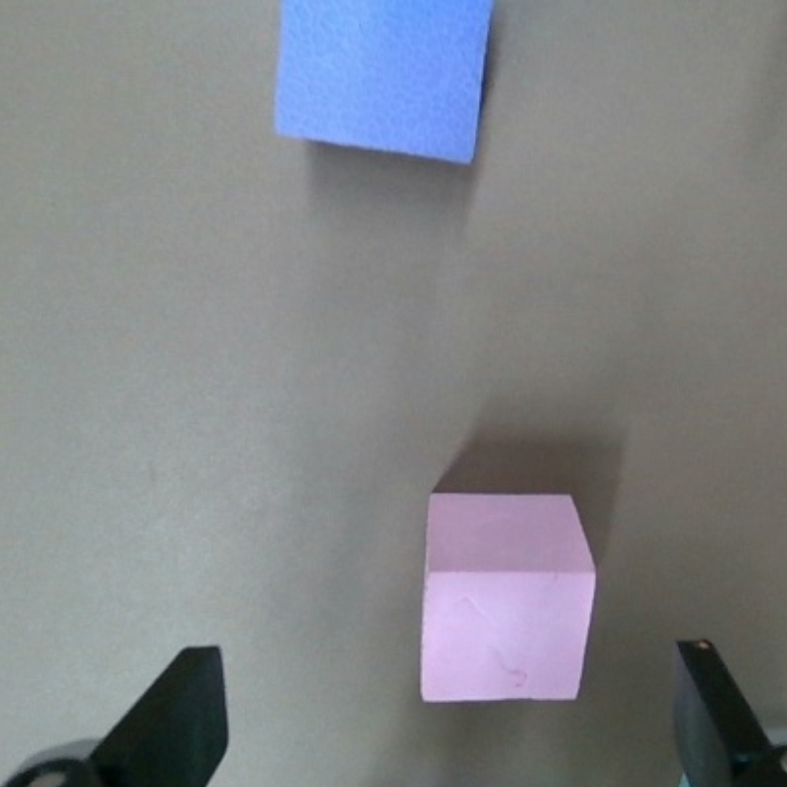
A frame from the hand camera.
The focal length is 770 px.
In Hebrew reading order, which of the pink block at (509, 569) or the light blue block at (387, 4) would be read first?
(A) the light blue block
(B) the pink block
B

To push the light blue block at (387, 4) toward the pink block at (509, 569), which side of the light blue block at (387, 4) does my hand go on, left or right, from the camera's view?
(A) right
(B) left
B

